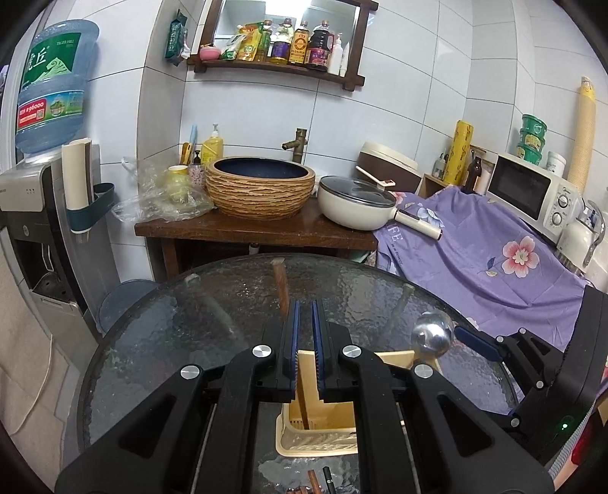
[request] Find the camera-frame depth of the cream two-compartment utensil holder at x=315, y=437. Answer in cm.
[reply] 12.6 centimeters
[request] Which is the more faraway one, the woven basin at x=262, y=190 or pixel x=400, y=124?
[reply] pixel x=400, y=124
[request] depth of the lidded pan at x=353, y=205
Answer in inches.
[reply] 27.5 inches
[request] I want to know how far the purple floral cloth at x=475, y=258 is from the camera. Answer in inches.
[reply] 27.2 inches
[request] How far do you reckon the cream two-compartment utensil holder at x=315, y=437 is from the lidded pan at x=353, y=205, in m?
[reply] 0.645 meters
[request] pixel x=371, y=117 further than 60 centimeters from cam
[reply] yes
